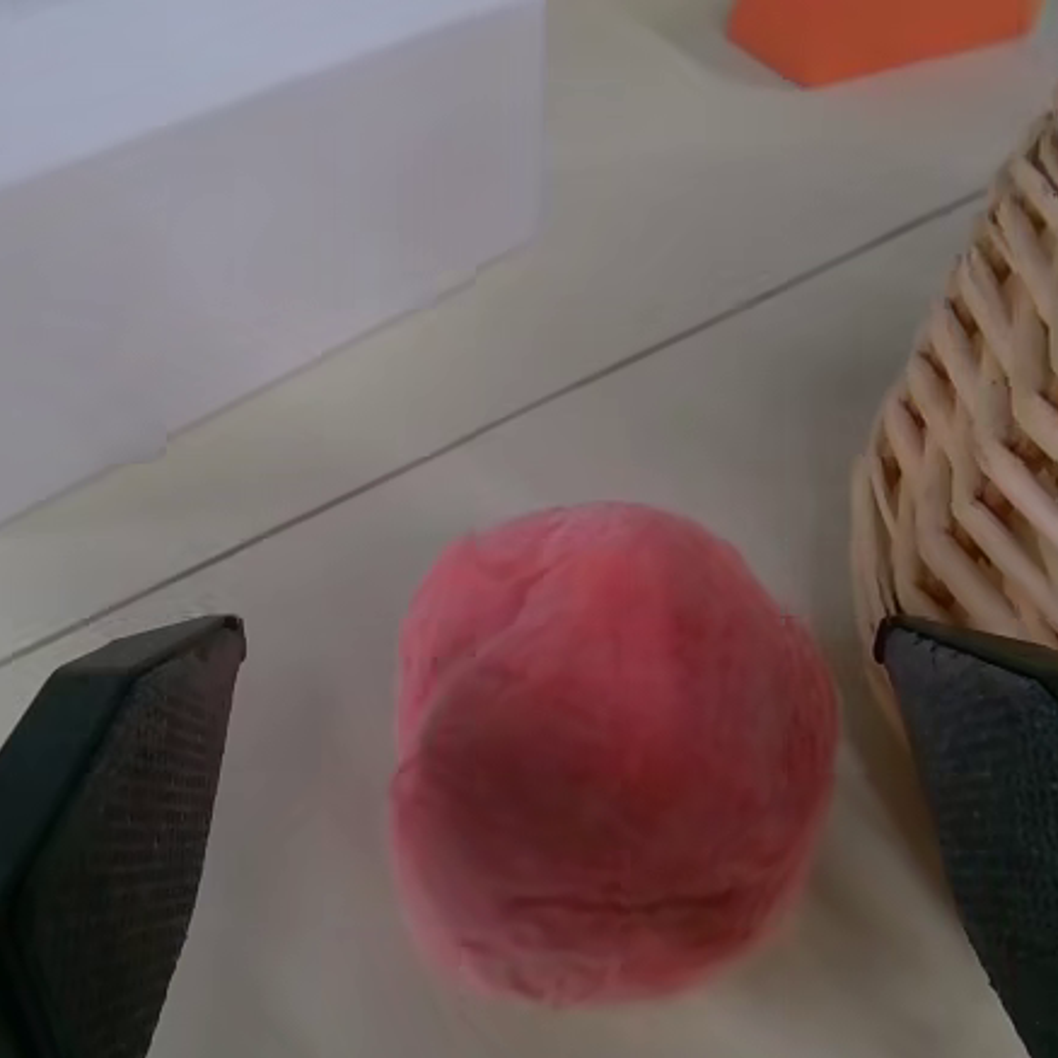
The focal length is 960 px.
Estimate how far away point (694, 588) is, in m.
0.11
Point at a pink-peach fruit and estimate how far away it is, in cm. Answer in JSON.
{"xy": [609, 752], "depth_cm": 10.0}
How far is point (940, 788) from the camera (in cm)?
9.0
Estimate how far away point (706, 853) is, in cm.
10.0
